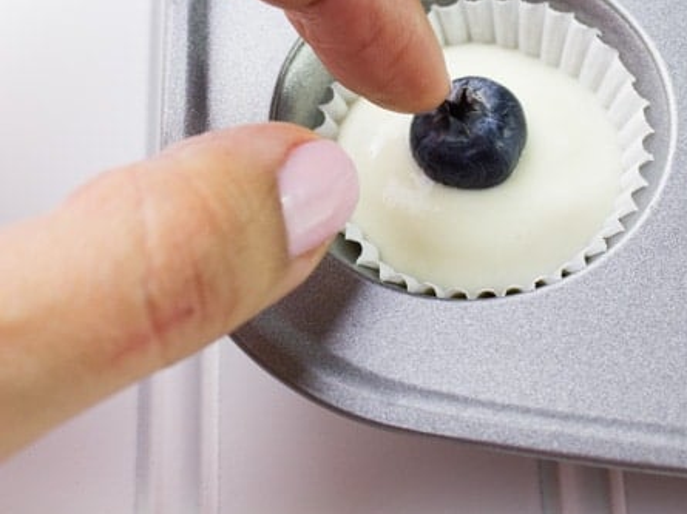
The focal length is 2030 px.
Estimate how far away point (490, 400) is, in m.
0.229
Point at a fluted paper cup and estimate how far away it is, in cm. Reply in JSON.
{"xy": [525, 209], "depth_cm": 25.5}
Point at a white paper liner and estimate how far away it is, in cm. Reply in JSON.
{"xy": [551, 51], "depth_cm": 27.0}
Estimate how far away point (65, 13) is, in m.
0.286
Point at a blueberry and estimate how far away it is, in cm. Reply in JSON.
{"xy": [471, 135], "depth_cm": 24.9}
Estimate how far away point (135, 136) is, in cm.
27.3
